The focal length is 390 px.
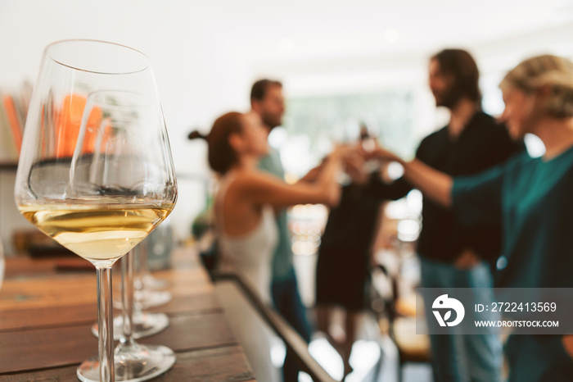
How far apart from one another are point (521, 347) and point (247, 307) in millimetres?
743

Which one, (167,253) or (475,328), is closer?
(167,253)

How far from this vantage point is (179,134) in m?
2.87

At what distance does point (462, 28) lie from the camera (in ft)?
15.1

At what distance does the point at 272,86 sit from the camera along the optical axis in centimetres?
226

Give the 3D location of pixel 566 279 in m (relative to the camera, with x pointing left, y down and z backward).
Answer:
(-0.68, 0.21, -0.94)

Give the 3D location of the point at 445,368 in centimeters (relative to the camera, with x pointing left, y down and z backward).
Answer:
(-69, 77, -168)

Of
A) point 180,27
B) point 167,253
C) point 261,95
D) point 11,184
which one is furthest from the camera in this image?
point 180,27

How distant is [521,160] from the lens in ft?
4.07

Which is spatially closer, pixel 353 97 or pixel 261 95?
pixel 261 95

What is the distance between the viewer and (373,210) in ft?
7.52

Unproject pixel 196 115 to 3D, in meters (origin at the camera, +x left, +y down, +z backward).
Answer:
(0.75, -0.63, -3.21)

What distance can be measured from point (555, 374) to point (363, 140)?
1.24 meters

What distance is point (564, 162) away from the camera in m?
1.00

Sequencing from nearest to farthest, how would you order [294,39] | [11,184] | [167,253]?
[167,253] → [11,184] → [294,39]

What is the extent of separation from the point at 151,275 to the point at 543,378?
3.42 ft

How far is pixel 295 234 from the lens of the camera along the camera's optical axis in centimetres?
579

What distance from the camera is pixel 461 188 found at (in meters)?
1.49

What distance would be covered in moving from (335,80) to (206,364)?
5.98 metres

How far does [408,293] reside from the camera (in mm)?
4125

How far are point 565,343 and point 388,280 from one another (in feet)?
4.16

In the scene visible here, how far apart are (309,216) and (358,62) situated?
2.41m

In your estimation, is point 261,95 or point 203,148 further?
point 203,148
